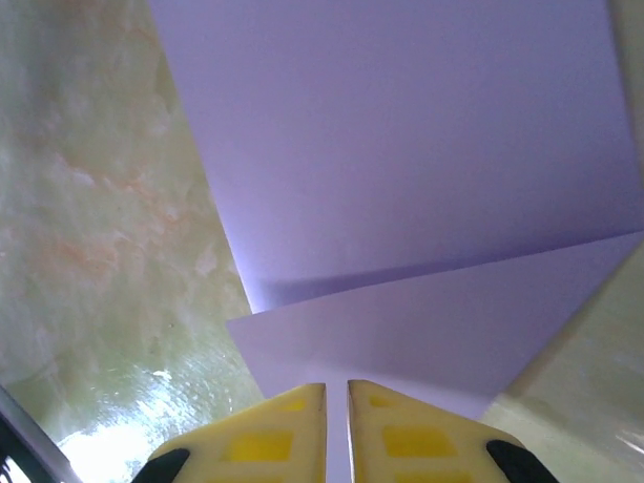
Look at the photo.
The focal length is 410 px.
Q1. What's the depth to the spot at pixel (124, 328) (centimeters)? Leave out the unit.
A1. 19.1

Q2. How far is the spot at pixel (151, 28) from the paper located at (411, 145) (centimeters)? Leave out the unit.
A2. 10.5

Q3. Tell me how far it is between the spot at pixel (386, 356) and the spot at pixel (224, 433). Report lengths in centimeters. Leave out the unit.
A3. 5.6

Q4. Give the depth of the spot at pixel (604, 227) relative to the camera. Report lengths in centimeters. Leave out the unit.
A4. 8.0

